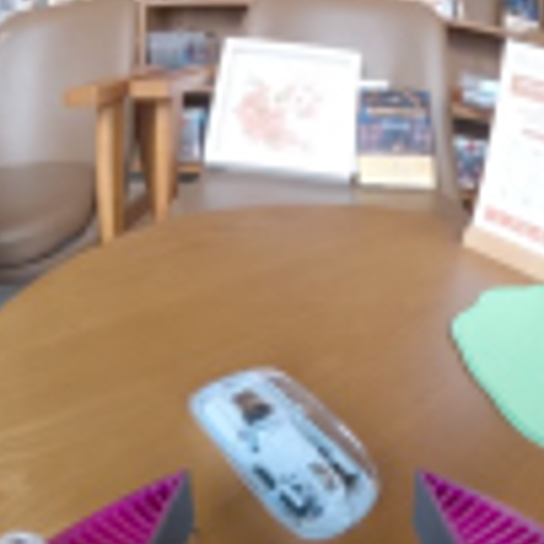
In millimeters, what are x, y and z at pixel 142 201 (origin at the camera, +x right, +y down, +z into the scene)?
(-305, -167, 1077)

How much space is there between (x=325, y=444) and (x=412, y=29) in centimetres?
99.2

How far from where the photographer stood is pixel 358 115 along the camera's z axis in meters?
0.915

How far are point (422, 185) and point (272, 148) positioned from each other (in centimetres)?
30.8

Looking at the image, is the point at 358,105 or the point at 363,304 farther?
the point at 358,105

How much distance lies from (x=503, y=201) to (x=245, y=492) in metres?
0.375

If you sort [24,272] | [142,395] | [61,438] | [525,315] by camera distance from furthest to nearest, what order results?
[24,272], [525,315], [142,395], [61,438]

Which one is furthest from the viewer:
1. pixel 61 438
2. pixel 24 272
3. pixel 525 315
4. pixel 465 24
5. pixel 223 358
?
pixel 465 24

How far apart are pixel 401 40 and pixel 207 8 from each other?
4.281ft

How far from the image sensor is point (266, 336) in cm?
32.6

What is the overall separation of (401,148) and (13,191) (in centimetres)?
78.8

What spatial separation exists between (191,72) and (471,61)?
1.588 m

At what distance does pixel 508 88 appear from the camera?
385 mm

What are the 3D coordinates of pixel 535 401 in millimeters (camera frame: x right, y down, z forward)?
(173, 84, 268)

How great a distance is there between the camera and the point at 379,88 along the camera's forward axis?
2.999ft

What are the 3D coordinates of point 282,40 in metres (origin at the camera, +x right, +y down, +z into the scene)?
(0.016, -0.516, 0.960)

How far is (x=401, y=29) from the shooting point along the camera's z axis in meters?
0.935

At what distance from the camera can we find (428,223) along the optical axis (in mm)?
513

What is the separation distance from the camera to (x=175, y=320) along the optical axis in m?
0.339

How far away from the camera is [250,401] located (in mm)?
251

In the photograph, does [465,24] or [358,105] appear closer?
[358,105]

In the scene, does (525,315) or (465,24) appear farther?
(465,24)

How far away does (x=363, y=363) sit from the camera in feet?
1.004
